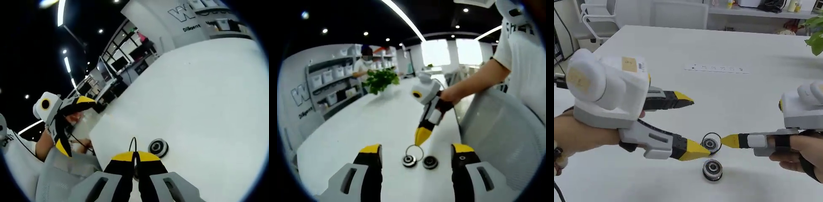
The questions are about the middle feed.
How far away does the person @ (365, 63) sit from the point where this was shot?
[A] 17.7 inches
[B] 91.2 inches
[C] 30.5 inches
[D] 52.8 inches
D
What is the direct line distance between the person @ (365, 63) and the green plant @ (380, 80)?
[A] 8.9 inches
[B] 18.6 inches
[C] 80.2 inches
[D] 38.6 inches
D
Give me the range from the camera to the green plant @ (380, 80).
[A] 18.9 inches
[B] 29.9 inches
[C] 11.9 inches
B
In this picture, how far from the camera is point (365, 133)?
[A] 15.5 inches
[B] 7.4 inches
A
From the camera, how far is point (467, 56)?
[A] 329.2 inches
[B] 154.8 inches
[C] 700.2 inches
B
